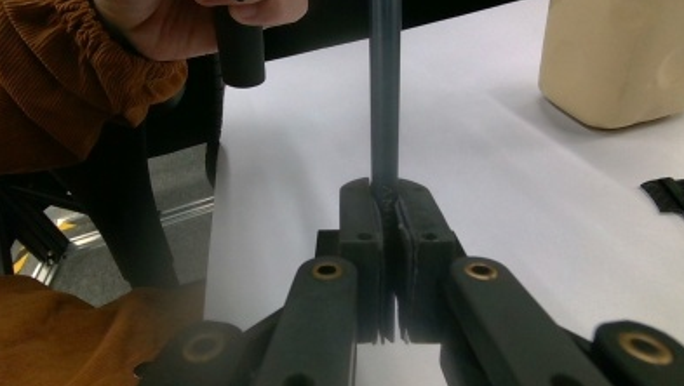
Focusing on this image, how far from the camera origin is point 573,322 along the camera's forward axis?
16.6 centimetres

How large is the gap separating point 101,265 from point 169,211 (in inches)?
11.34

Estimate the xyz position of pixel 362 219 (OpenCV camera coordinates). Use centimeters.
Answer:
(0.5, 0.6, 8.5)

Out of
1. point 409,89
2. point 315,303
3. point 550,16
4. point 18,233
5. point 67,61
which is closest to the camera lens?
point 315,303

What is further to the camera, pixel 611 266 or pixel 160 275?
pixel 160 275

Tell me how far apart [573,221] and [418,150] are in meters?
0.12

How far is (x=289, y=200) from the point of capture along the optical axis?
0.885 ft

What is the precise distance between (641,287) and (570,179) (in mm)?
81

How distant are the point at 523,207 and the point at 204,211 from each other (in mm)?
1324

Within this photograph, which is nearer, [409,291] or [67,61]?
[409,291]

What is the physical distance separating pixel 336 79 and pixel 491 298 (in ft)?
1.26

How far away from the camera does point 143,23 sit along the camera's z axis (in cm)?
20.6

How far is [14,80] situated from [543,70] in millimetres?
371

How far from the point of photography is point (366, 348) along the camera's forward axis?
17.7 cm

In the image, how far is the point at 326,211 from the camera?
0.832 feet

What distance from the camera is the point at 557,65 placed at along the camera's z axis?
0.886ft

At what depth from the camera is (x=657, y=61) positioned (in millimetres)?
223

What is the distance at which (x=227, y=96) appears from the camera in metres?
0.44

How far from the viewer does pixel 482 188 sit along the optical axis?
0.24 metres

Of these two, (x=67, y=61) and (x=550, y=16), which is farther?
(x=550, y=16)

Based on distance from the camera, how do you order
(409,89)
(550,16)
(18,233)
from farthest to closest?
(18,233) > (409,89) > (550,16)

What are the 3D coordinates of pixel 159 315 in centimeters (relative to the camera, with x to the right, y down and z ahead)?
(-14.9, 10.0, 31.0)

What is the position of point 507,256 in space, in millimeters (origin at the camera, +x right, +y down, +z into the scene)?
(88, 34, 200)
